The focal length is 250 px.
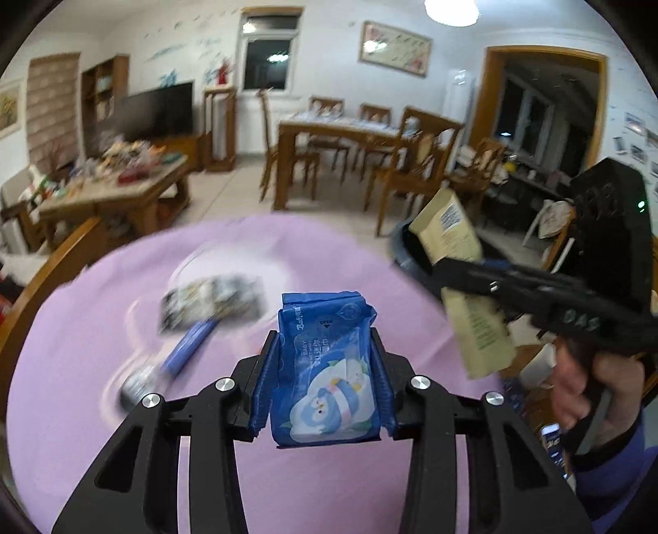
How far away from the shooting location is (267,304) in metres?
0.279

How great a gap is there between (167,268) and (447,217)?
33.1 centimetres

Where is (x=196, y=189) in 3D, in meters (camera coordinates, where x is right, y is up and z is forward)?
(-1.336, 0.898, 2.334)

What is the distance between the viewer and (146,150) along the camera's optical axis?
1.415m

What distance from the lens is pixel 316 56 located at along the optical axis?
2.391 meters

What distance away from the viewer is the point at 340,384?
0.097 m

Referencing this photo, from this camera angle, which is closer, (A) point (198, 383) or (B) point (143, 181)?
(A) point (198, 383)

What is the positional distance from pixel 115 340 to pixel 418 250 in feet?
1.696

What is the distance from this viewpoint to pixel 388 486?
14.2 cm

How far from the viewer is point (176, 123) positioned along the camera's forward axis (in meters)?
2.399

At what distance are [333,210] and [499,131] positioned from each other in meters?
3.440

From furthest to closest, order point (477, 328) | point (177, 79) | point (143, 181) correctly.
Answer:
point (177, 79) → point (143, 181) → point (477, 328)

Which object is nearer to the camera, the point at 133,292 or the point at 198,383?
the point at 198,383

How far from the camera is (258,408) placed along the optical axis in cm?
7.2

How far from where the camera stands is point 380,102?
2.816 meters

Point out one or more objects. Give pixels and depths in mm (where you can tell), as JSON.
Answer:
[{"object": "blurred black card packet", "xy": [212, 302], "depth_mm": 256}, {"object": "lilac tablecloth", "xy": [103, 431]}]

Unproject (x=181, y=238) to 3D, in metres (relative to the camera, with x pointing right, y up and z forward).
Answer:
(-0.216, 0.056, 0.343)

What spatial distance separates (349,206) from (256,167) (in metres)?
1.496
